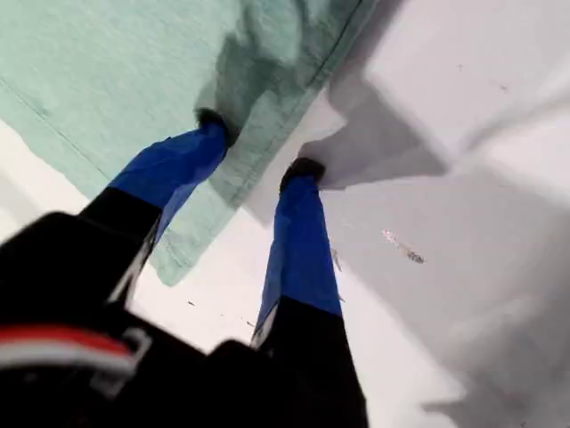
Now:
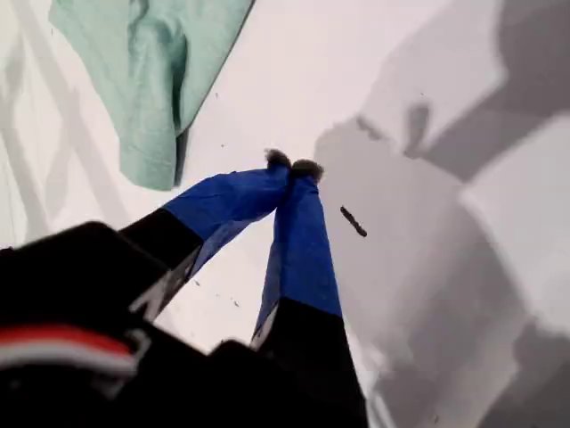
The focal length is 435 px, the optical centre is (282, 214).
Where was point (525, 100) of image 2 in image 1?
out of view
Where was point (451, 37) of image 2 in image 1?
[502, 19]
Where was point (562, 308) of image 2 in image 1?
out of view
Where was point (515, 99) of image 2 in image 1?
out of view
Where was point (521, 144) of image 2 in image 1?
out of view
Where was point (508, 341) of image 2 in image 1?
out of view
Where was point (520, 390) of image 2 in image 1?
out of view
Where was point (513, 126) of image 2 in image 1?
out of view
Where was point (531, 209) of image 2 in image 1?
out of view
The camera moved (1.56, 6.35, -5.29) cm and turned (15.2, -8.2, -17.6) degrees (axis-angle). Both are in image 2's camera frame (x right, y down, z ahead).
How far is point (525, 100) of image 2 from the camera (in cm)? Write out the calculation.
Match in image 1: out of view, so can't triangulate
Depth by eye ~ 14.2 cm
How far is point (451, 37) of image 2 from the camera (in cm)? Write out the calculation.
Match in image 1: (502, 19)
Lens distortion: small
Without the rotation = (502, 19) rotated by (-15.2, 8.2, 17.6) degrees = (604, 218)
Shift in y = 218 - 37 = 181 px
Pixels from centre = 218 - 214 = 4 px
Depth = (focal length * move down - pixels from centre * move ahead) / shift = (435 * 6.35 - 4 * (-5.29)) / 181 = (2762.25 - (-21.16)) / 181 = 2783.41 / 181 = 15.4 cm
